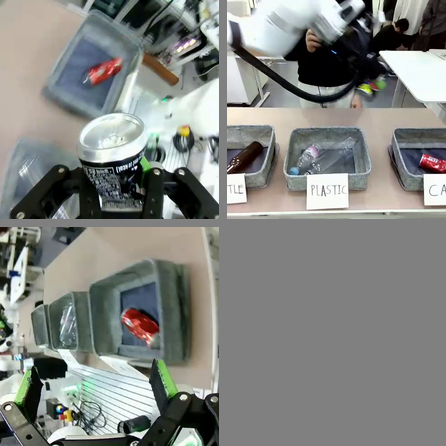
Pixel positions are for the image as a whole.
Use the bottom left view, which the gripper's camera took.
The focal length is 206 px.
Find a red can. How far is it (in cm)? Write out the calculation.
Position in the image: (139, 324)
Edges: (134, 335), (149, 316)
Span in pixels = sqrt((149 - 134)**2 + (335 - 316)**2) = 24 px
True span ~ 6.2 cm
Depth = focal length * true span / span in pixels = 206 * 6.2 / 24 = 53.2 cm
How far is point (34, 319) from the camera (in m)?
1.231
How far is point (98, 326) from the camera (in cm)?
63.3
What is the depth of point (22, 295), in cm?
244.6
